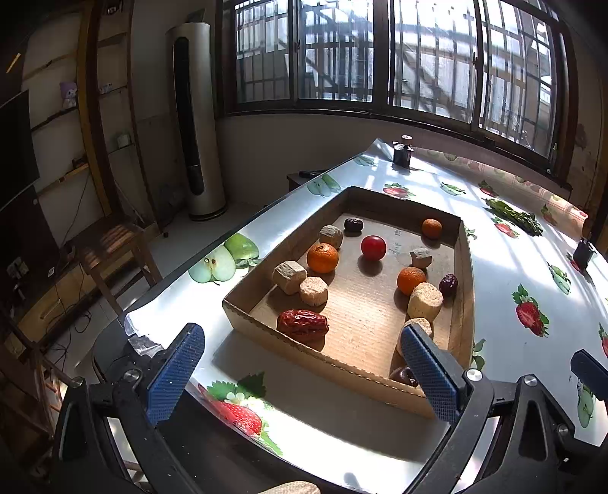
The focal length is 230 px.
Q1. Camera-to-wooden chair at pixel column 114, row 247 range (cm)?
A1. around 80.8 centimetres

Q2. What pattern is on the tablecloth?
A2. Fruit prints on white

Q3. Estimate how far from the lens the red tomato at pixel column 373, row 247 is. In cm, please.
A3. around 26.5 centimetres

Q4. How much is the distance from the wooden chair at pixel column 114, row 247 to the shallow cardboard tray at pixel column 243, row 300 (cm)?
A4. around 100.1 centimetres

Q5. If I'm looking through this camera, how far away is the small dark bottle at pixel column 403, row 152 (cm)?
A5. around 61.8 centimetres

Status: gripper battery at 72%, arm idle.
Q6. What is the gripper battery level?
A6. The gripper battery is at 72%.

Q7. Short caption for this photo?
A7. Assorted produce in a cardboard tray

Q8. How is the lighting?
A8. Bright daylight from the windows lights the table, while the room's edges stay dark.

